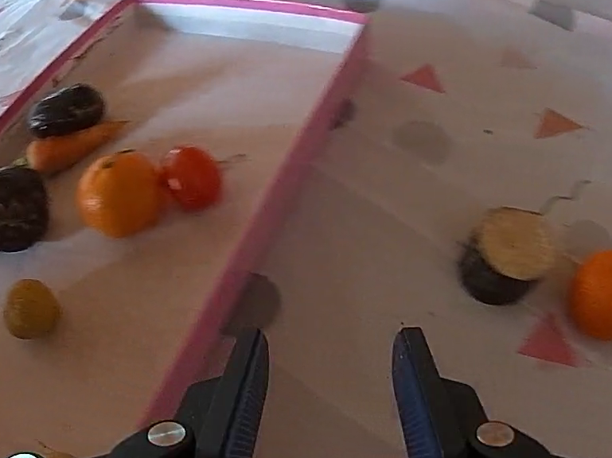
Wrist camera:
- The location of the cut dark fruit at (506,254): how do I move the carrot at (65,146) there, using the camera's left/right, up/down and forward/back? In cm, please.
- Right by 21.7 cm, down by 5.3 cm, back by 5.5 cm
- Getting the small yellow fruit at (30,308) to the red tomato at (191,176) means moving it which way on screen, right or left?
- Right
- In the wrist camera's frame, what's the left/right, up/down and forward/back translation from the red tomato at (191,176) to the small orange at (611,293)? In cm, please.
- Right by 17.5 cm, down by 4.8 cm, back by 4.2 cm
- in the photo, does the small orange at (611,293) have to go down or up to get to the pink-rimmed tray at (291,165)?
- Up
